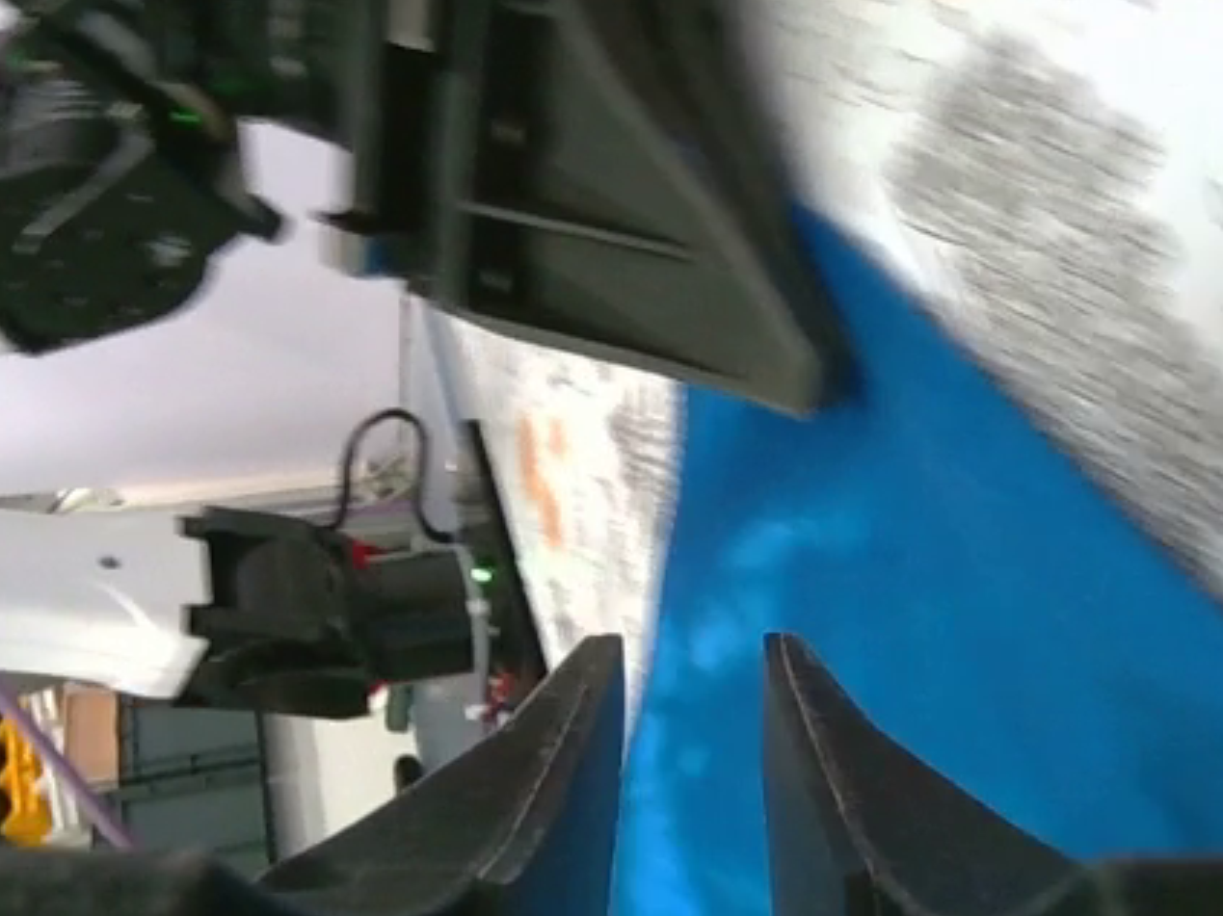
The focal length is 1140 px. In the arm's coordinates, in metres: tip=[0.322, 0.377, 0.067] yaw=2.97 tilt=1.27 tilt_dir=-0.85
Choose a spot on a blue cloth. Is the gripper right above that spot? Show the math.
Blue cloth: pixel (984, 602)
Where the gripper would land: (1026, 611)
Error right in the picture ≈ -0.011 m
Error up in the picture ≈ -0.002 m
Picture right, in the arm's axes = (cos(yaw), sin(yaw)) = (cos(2.97), sin(2.97)) = (-0.985, 0.171)
Picture up, in the arm's axes = (-sin(yaw), cos(yaw)) = (-0.171, -0.985)
Move = error right · picture right + error up · picture up = -0.011 · (-0.985, 0.171) + (-0.002) · (-0.171, -0.985) = (0.011, 0.000) m
Goal = tip + move = (0.322, 0.377) + (0.011, 0.000) = (0.333, 0.377) m
Distance to move = √(0.011² + 0.000²) = 0.011 m
Lined up (within 0.02 m)? 0.011 < 0.02, so yes
